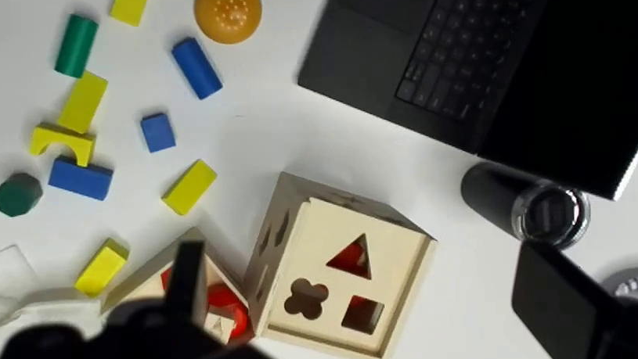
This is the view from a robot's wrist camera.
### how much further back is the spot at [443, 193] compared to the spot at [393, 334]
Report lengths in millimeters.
140mm

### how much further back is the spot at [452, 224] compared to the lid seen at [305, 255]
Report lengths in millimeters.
176mm

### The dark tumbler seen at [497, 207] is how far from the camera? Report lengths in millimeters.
616mm

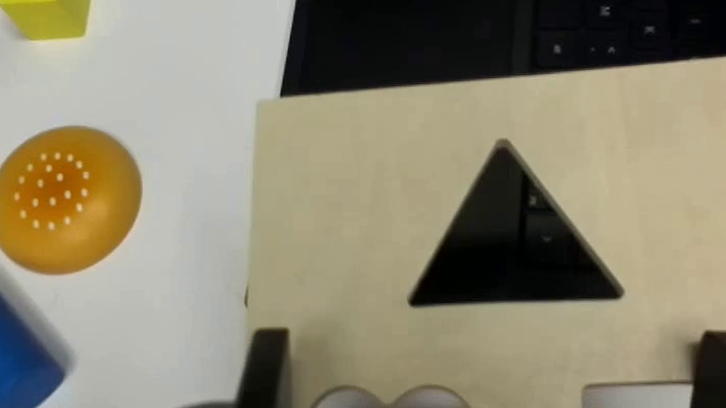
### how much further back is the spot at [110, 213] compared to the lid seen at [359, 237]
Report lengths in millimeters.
152mm

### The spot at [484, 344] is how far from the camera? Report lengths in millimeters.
167mm

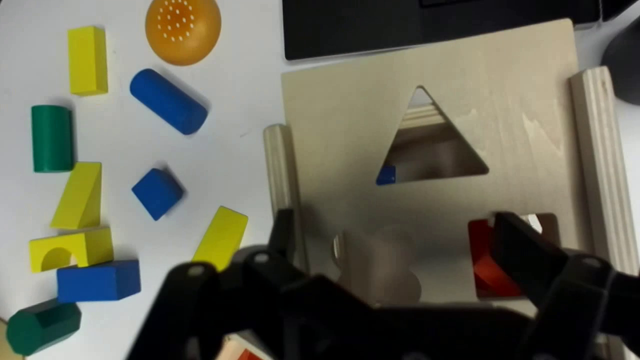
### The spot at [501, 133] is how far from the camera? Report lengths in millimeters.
156mm

